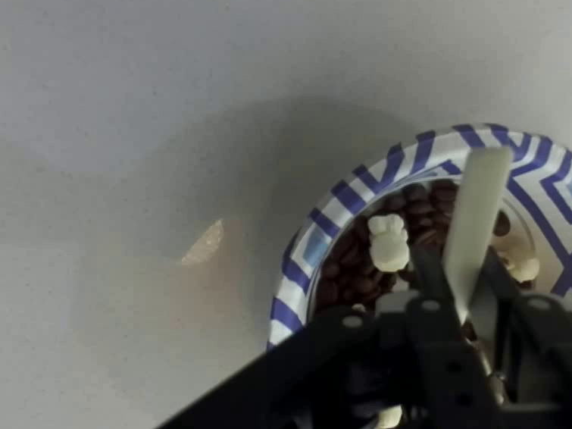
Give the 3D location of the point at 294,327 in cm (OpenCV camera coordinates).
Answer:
(0.3, 3.8, 18.7)

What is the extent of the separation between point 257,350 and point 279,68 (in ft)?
0.357

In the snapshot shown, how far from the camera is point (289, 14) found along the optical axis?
0.189 metres

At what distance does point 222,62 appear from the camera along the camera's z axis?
0.190 metres

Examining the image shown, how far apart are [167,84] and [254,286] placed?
0.079 m

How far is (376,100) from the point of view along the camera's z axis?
0.202m

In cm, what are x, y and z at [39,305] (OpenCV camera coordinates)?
(-8.4, 3.1, 20.3)

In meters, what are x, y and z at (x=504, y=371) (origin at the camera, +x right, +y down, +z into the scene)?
(0.053, 0.038, 0.129)

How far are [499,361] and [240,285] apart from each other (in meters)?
0.108

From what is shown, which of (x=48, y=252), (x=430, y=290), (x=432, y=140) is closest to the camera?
(x=430, y=290)

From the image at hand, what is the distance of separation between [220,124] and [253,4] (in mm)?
41

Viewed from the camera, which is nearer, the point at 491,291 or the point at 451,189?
the point at 491,291

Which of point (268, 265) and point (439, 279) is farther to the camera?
point (268, 265)

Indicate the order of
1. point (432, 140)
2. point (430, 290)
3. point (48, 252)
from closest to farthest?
1. point (430, 290)
2. point (432, 140)
3. point (48, 252)

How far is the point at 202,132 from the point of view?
19.5 cm

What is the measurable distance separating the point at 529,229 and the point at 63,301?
0.182m

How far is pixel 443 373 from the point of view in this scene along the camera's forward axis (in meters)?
0.094

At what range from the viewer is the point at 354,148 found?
206 mm

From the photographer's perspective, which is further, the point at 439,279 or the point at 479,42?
the point at 479,42

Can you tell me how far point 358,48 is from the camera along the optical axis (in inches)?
7.71

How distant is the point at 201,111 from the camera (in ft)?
0.632

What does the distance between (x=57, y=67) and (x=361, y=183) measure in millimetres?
101

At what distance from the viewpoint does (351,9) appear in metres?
0.192
